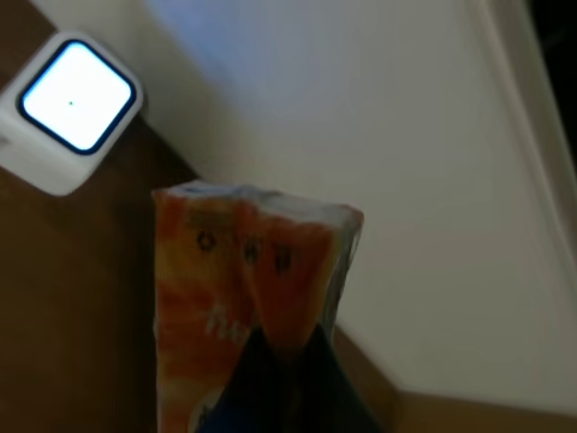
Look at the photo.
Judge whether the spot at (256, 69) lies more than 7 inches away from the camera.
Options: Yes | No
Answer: Yes
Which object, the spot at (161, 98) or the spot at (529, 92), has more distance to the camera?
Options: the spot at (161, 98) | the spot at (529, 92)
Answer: the spot at (161, 98)
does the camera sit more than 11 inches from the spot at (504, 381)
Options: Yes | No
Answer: Yes
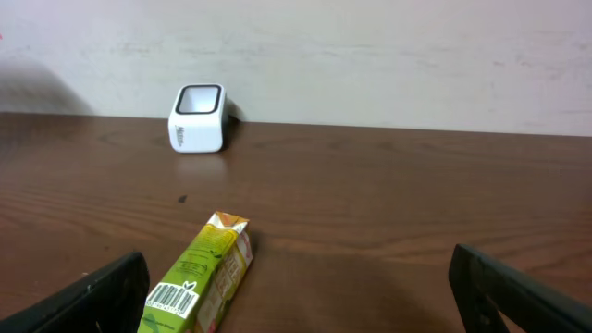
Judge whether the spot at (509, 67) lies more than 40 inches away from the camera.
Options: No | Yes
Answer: No
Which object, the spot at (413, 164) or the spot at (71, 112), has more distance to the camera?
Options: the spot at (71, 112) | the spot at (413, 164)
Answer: the spot at (71, 112)
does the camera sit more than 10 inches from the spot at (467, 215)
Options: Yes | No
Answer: Yes
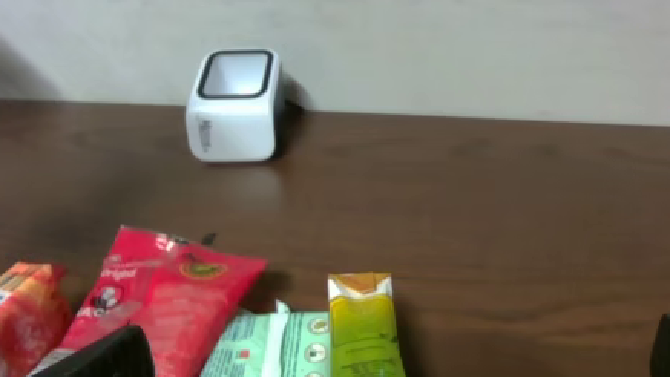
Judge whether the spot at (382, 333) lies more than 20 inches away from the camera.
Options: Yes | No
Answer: No
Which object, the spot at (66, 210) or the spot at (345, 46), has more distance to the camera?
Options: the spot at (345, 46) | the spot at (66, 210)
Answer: the spot at (345, 46)
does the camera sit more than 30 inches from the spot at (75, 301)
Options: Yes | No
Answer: No
